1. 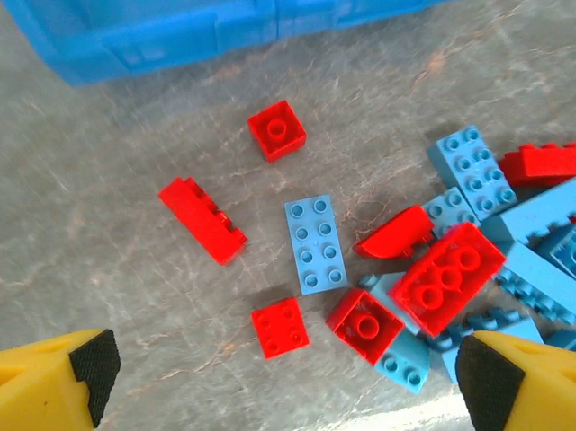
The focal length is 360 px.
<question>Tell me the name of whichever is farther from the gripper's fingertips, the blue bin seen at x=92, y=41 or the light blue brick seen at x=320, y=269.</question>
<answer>the blue bin</answer>
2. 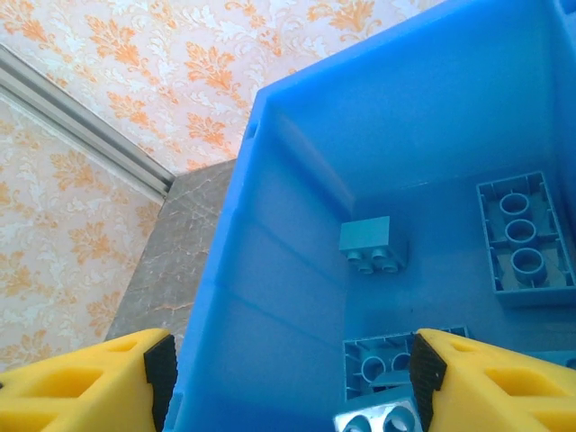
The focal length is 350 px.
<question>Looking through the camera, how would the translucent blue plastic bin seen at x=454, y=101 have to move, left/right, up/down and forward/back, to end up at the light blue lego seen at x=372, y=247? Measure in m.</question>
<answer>left 0.036 meters, down 0.076 meters, forward 0.026 meters</answer>
